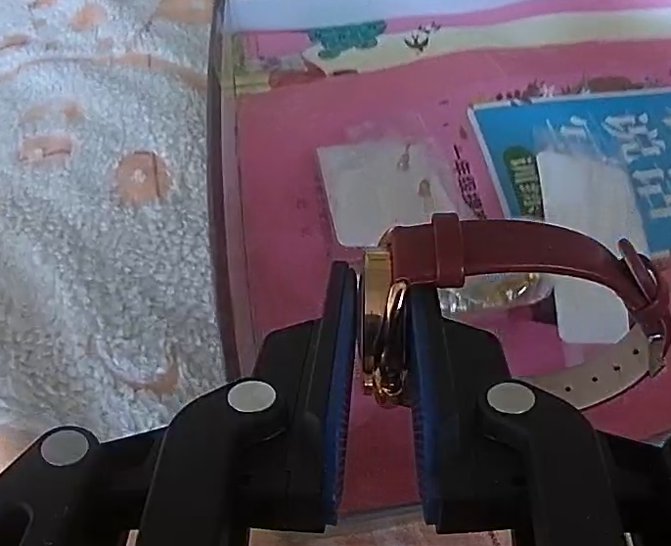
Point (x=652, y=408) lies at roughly 0.172m from the camera.
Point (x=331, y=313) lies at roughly 0.104m from the camera.
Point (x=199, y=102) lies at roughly 0.244m from the camera.
